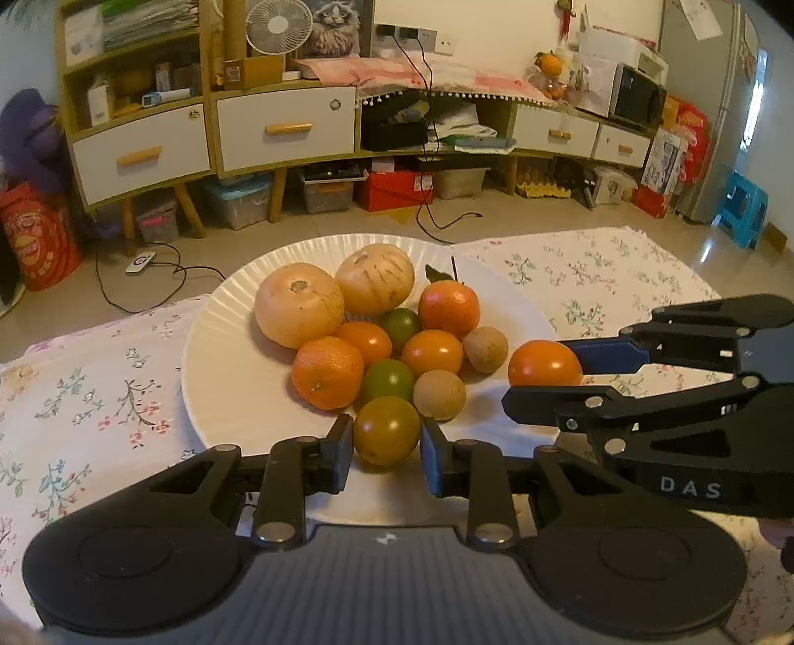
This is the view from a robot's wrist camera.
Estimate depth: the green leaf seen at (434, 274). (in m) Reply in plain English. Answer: The estimated depth of the green leaf seen at (434, 274) from the camera is 0.233 m.
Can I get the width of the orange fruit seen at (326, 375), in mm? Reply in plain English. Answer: From the image, the width of the orange fruit seen at (326, 375) is estimated at 36 mm.
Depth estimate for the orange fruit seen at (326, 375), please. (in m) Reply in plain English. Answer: The orange fruit seen at (326, 375) is at a depth of 0.181 m.
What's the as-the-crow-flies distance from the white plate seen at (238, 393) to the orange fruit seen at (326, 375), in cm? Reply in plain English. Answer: Measured point to point, the white plate seen at (238, 393) and the orange fruit seen at (326, 375) are 4.8 cm apart.
